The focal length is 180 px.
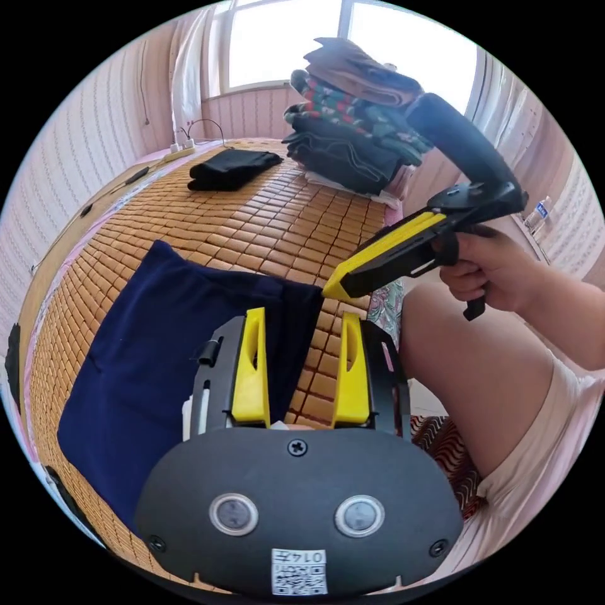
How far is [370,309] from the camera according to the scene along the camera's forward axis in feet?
0.933

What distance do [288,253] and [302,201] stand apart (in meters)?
0.202

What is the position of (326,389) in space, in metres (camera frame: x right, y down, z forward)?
(0.030, 0.108, 0.225)

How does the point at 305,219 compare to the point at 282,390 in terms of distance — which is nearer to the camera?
the point at 282,390

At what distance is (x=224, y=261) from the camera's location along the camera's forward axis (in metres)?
0.313

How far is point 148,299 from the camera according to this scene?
234 mm

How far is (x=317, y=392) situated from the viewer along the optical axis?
22.3cm

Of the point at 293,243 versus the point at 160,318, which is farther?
the point at 293,243

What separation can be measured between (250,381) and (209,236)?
0.384 m

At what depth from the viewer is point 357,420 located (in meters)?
0.061

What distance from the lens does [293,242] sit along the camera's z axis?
34.7 cm

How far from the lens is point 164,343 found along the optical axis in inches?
8.36

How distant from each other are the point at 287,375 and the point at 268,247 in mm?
241

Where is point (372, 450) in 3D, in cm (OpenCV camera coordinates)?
(2.2, 4.5, 4.4)

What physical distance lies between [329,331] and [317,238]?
0.673ft

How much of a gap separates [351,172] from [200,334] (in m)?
0.519

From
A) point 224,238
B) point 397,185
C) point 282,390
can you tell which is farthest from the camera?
point 397,185

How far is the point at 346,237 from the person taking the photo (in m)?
0.369

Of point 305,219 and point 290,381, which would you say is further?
point 305,219

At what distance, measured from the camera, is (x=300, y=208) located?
0.409 meters

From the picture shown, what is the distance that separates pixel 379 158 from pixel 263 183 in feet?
1.170

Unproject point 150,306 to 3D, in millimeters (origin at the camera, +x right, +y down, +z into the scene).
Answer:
(-257, -5, 231)

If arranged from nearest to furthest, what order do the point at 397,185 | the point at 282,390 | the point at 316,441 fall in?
the point at 316,441
the point at 282,390
the point at 397,185
